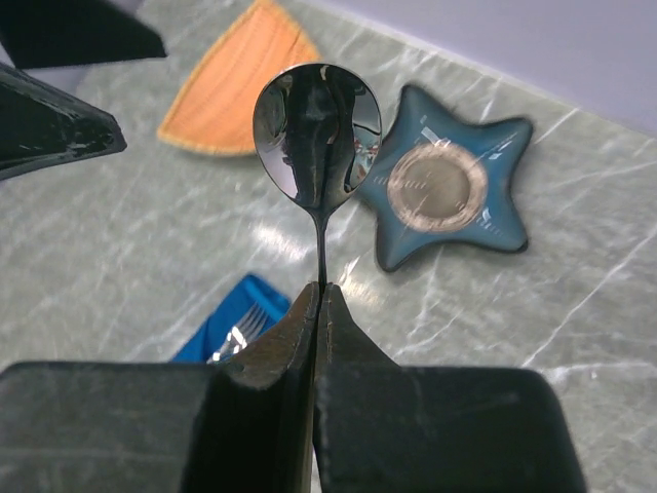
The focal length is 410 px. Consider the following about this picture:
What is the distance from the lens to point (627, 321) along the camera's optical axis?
0.390 m

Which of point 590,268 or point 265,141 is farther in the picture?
point 590,268

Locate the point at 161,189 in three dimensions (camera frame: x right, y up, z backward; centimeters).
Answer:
(-22.9, 7.2, -52.6)

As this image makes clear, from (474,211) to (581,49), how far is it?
7.32 inches

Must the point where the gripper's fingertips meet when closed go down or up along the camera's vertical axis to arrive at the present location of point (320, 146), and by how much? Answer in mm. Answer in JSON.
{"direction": "up", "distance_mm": 48}

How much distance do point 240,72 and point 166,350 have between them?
36.7 cm

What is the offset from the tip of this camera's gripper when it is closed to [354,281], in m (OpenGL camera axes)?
(0.026, -0.023, -0.300)

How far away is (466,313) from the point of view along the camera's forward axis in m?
0.419

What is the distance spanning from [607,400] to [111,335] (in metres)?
0.543

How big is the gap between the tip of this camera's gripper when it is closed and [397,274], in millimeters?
302

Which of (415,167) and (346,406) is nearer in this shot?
(346,406)

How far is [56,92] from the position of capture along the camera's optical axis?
0.131 m

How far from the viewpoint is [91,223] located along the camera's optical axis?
1.750 feet

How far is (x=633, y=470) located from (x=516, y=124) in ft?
1.127

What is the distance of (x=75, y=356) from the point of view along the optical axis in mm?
490

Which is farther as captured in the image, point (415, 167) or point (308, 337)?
point (415, 167)

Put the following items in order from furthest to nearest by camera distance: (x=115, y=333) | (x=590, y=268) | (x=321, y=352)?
(x=115, y=333)
(x=590, y=268)
(x=321, y=352)

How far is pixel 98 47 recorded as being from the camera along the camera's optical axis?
0.201 m

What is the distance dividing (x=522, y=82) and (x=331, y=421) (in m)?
0.531

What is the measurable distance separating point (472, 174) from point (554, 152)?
9.5 centimetres

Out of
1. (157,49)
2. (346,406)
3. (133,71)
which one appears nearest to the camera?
(346,406)

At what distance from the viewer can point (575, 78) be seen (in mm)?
429

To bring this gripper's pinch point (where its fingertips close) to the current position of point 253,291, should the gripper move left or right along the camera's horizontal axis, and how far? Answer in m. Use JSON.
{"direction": "left", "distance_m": 0.085}

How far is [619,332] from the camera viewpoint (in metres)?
0.389

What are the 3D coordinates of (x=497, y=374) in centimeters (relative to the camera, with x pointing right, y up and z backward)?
(1.3, -1.1, -3.3)

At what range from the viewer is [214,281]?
1.576 feet

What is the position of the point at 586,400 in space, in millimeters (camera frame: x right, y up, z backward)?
(238, -148, -380)
